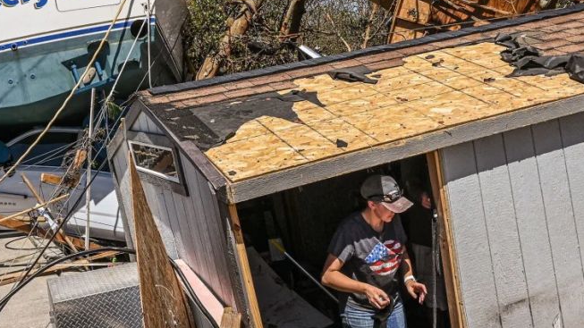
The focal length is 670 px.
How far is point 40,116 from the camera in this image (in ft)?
40.0

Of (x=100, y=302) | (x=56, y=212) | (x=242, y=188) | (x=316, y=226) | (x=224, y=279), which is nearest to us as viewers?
(x=242, y=188)

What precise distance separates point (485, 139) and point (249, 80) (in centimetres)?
214

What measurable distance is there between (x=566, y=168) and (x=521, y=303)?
3.50 ft

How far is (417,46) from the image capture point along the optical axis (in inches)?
250

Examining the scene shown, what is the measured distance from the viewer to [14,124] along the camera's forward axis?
12412mm

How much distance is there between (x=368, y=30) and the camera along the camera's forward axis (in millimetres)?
13439

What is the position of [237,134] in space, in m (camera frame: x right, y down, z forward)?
(-0.38, -0.21, 4.66)

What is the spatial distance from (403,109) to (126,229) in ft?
15.5

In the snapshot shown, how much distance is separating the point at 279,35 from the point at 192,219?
25.8 ft

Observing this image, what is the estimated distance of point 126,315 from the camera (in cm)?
610

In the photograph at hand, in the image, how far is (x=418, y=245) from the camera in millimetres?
6011

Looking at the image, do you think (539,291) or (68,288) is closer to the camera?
(539,291)

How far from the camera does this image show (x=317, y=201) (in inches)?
284

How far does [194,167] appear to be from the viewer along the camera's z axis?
14.5 feet

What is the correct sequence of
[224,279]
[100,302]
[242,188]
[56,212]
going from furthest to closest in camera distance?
[56,212]
[100,302]
[224,279]
[242,188]

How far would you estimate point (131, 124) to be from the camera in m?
6.37

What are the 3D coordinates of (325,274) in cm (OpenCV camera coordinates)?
(24, 76, 462)

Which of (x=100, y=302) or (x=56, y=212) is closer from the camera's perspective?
(x=100, y=302)

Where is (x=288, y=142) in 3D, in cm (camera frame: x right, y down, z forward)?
(-2, -14, 445)

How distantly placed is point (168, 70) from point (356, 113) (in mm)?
8816

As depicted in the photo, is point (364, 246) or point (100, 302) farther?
point (100, 302)

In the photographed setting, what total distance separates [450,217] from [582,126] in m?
1.37
